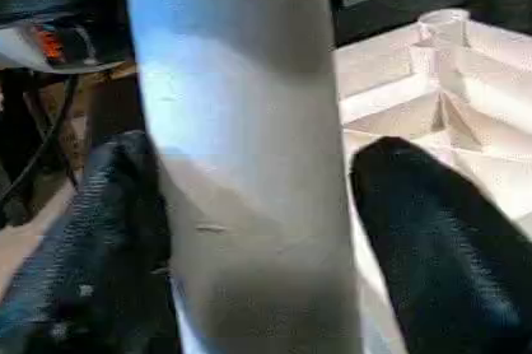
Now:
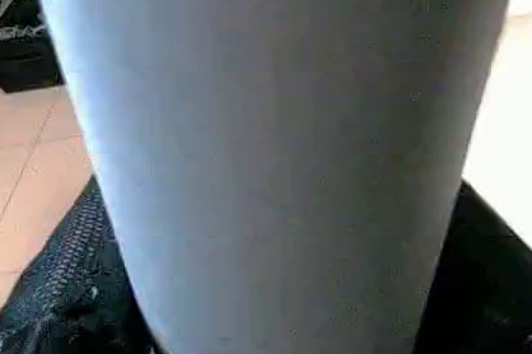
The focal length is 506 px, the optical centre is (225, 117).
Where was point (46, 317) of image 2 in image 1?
on the gripper
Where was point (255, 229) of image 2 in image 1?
out of view
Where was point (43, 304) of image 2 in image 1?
on the gripper
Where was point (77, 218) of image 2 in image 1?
on the gripper
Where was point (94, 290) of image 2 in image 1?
on the gripper
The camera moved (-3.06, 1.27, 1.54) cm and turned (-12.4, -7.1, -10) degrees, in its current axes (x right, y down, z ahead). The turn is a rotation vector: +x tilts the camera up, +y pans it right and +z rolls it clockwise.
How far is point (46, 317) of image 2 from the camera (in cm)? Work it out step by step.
Same point in image 1: it moves with the camera, so can't triangulate
Estimated depth ≈ 6.5 cm
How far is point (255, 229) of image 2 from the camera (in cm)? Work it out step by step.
Same point in image 1: out of view, so can't triangulate
Estimated depth ≈ 5.3 cm
